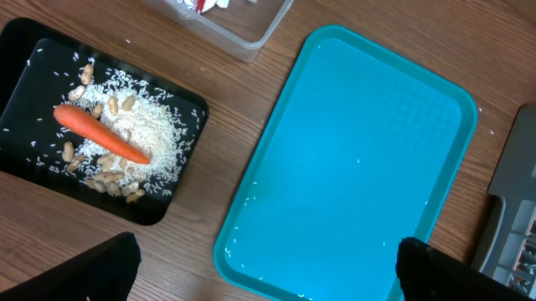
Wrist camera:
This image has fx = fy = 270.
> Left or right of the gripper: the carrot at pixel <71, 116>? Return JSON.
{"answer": "left"}
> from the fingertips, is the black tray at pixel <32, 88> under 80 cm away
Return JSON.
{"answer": true}
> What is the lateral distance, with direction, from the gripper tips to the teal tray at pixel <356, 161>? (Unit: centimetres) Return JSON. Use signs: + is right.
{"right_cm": 13.6}
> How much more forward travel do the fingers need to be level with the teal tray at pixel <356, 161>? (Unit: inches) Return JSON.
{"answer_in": 11.9}
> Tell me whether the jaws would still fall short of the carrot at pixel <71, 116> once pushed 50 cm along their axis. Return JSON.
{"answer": false}
